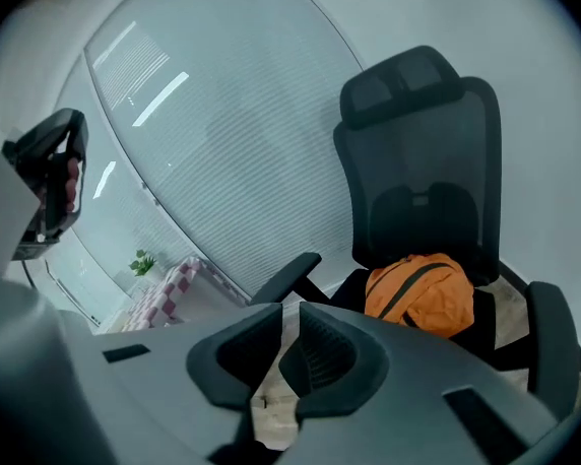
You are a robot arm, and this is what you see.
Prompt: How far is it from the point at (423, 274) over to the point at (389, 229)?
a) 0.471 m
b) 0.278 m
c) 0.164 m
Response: b

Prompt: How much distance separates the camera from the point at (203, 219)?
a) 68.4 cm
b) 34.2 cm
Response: a

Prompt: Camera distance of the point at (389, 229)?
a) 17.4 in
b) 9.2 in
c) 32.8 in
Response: a

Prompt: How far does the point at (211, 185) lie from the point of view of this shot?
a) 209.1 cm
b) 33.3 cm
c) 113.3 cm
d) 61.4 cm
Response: d

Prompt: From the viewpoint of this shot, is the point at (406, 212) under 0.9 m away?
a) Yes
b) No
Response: a

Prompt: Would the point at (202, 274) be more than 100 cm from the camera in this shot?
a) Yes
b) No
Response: b

